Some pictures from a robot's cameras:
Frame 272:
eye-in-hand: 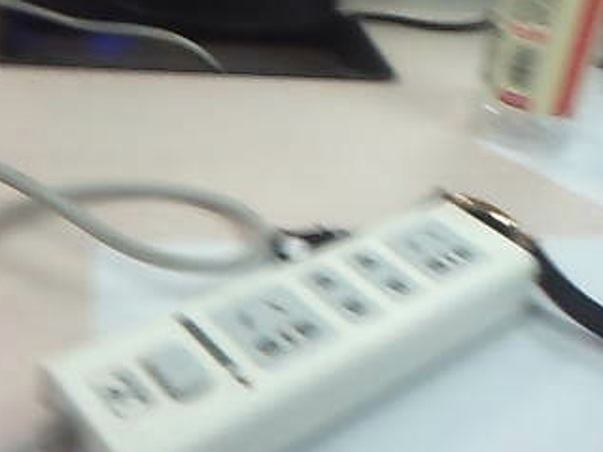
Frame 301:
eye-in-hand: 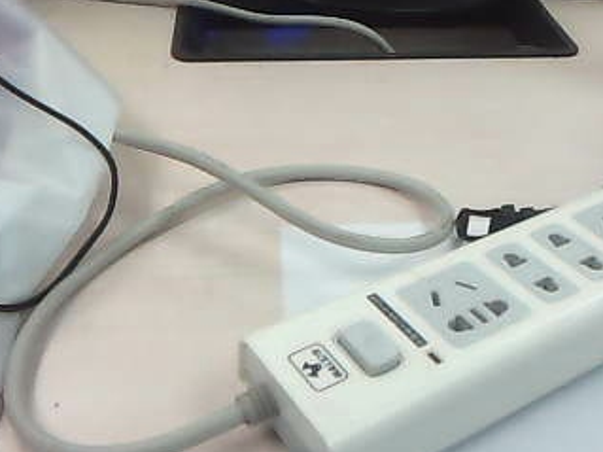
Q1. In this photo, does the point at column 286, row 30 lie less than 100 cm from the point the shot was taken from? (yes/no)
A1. Yes

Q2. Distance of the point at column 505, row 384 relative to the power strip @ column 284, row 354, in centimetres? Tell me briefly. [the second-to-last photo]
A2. I'd say 10.3 cm.

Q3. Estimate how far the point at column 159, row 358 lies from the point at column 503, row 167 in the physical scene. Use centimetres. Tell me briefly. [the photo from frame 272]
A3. I get 28.3 cm.

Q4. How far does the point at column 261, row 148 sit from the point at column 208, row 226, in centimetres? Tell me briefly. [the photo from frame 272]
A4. Roughly 8.4 cm in a straight line.

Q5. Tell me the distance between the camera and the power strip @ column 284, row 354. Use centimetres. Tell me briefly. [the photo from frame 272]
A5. Approximately 29.2 cm.

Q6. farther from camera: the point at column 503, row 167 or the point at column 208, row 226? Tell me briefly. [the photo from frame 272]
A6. The point at column 503, row 167 is further away.

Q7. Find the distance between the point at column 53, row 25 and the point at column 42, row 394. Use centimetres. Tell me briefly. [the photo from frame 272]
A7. Somewhere around 35.5 cm.

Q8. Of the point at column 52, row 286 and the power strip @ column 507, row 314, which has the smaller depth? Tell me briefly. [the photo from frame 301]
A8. Looks like the power strip @ column 507, row 314.

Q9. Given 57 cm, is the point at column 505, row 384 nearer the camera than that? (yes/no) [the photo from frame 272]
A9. Yes

